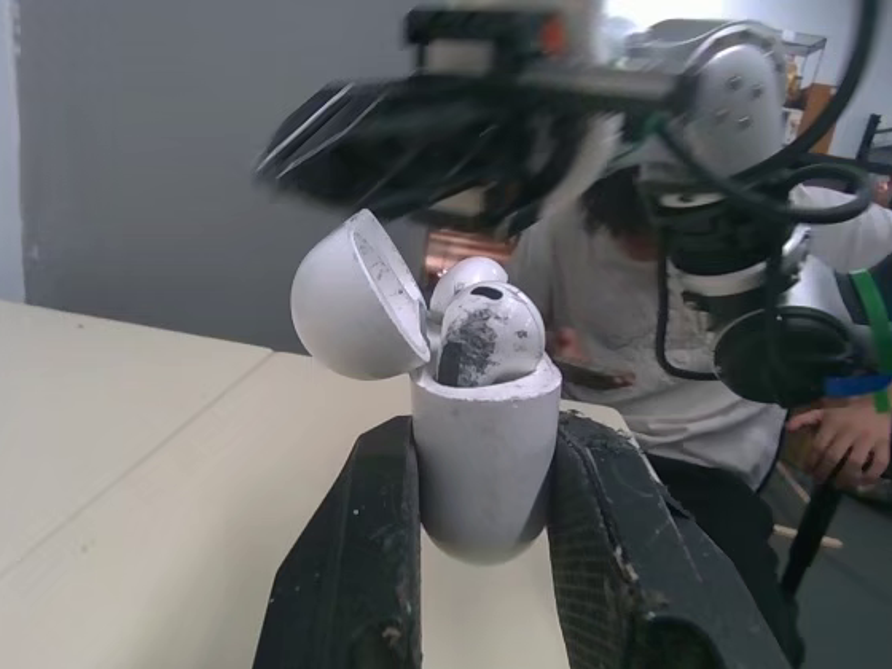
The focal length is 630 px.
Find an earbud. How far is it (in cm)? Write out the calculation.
Pixel: (494, 330)
Edge pixels: (440, 334), (543, 334)
Span in pixels = 543 − 440 = 103 px
True span ≈ 1.3 cm
Distance from the camera = focal length × true span / span in pixels = 630 × 1.3 / 103 = 8.0 cm
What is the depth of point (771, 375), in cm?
30.6
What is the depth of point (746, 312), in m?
0.30
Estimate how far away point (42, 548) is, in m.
0.31
